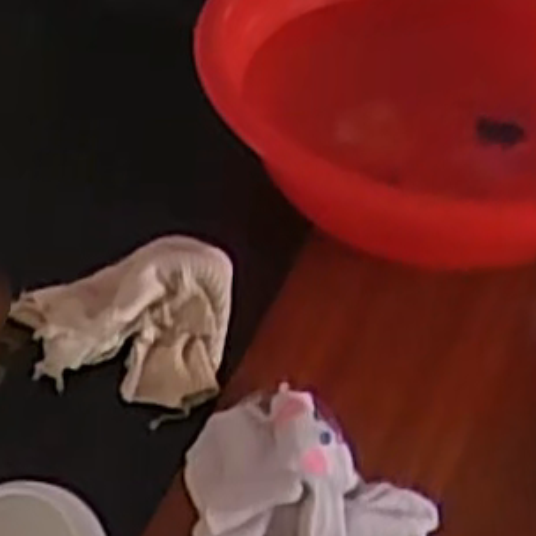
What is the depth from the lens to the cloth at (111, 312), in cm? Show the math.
Opposite edges: (9, 312), (231, 312)
Actual size across the line of sight ≈ 12.4 cm
Size in pixels = 231 − 9 = 222 px
Focal length ≈ 1190 px
Distance = focal length × actual size / size in pixels = 1190 × 12.4 / 222 = 66.5 cm
